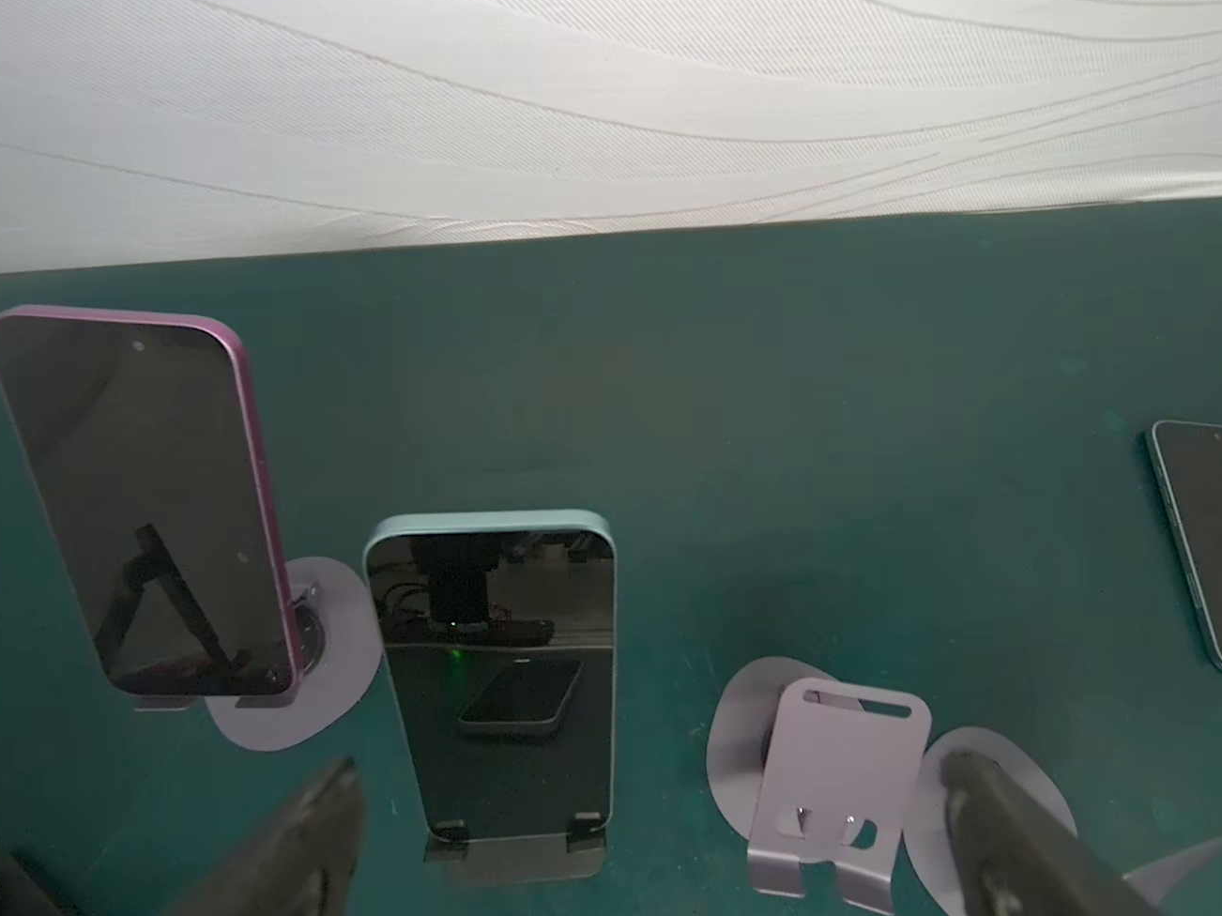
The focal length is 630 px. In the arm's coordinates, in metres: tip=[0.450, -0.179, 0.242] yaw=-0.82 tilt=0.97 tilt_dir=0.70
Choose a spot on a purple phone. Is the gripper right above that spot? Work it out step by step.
Purple phone: at (121, 386)
Going straight down, the gripper lands at: (611, 807)
Error right in the picture ≈ -0.159 m
Error up in the picture ≈ 0.109 m
Picture right, in the arm's axes = (cos(yaw), sin(yaw)) = (cos(-0.82), sin(-0.82)) = (0.682, -0.731)
Picture up, in the arm's axes = (-sin(yaw), cos(yaw)) = (0.731, 0.682)
Move = error right * picture right + error up * picture up = -0.159 * (0.682, -0.731) + 0.109 * (0.731, 0.682) = (-0.029, 0.191) m
Target = tip + move = (0.450, -0.179) + (-0.029, 0.191) = (0.421, 0.012) m
Length of the move = sqrt((-0.029)^2 + 0.191^2) = 0.193 m
Lined up (within 0.02 m)? 0.193 >= 0.02, so no
